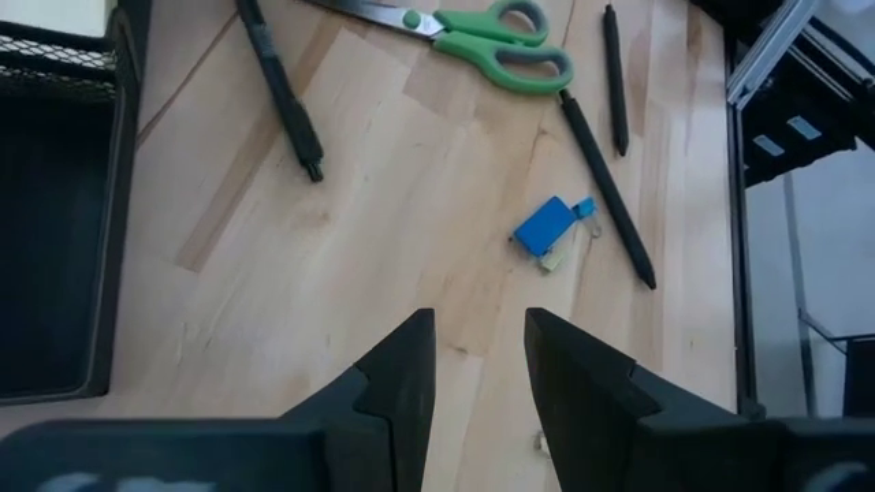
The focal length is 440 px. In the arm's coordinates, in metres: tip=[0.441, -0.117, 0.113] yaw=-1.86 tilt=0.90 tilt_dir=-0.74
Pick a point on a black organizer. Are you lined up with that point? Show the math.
Black organizer: pixel (71, 75)
Where the gripper would land, going straight down: (356, 379)
Gap right in the image ~ -0.117 m
Gap up in the image ~ 0.084 m
Image right, in the arm's axes = (cos(yaw), sin(yaw)) = (cos(-1.86), sin(-1.86)) = (-0.285, -0.958)
Image up, in the arm's axes = (-sin(yaw), cos(yaw)) = (0.958, -0.285)
Move = gap right * image right + gap up * image up = -0.117 * (-0.285, -0.958) + 0.084 * (0.958, -0.285) = (0.114, 0.088) m
New position = tip + move = (0.441, -0.117) + (0.114, 0.088) = (0.555, -0.029) m
Length of the move = sqrt(0.114**2 + 0.088**2) = 0.144 m
Lined up (within 0.02 m)? 0.144 >= 0.02, so no
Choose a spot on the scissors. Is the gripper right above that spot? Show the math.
Scissors: pixel (469, 34)
Where the gripper would land, going straight down: (356, 379)
Gap right in the image ~ 0.048 m
Gap up in the image ~ 0.213 m
Image right, in the arm's axes = (cos(yaw), sin(yaw)) = (cos(-1.86), sin(-1.86)) = (-0.285, -0.958)
Image up, in the arm's axes = (-sin(yaw), cos(yaw)) = (0.958, -0.285)
Move = gap right * image right + gap up * image up = 0.048 * (-0.285, -0.958) + 0.213 * (0.958, -0.285) = (0.190, -0.107) m
New position = tip + move = (0.441, -0.117) + (0.190, -0.107) = (0.631, -0.224) m
Length of the move = sqrt(0.190**2 + (-0.107)**2) = 0.218 m
Lined up (within 0.02 m)? 0.218 >= 0.02, so no
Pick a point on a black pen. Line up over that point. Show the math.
Black pen: pixel (626, 231)
Where the gripper would land, going straight down: (356, 379)
Gap right in the image ~ 0.166 m
Gap up in the image ~ 0.102 m
Image right, in the arm's axes = (cos(yaw), sin(yaw)) = (cos(-1.86), sin(-1.86)) = (-0.285, -0.958)
Image up, in the arm's axes = (-sin(yaw), cos(yaw)) = (0.958, -0.285)
Move = gap right * image right + gap up * image up = 0.166 * (-0.285, -0.958) + 0.102 * (0.958, -0.285) = (0.050, -0.188) m
New position = tip + move = (0.441, -0.117) + (0.050, -0.188) = (0.491, -0.305) m
Length of the move = sqrt(0.050**2 + (-0.188)**2) = 0.195 m
Already lined up (within 0.02 m)? 0.195 >= 0.02, so no
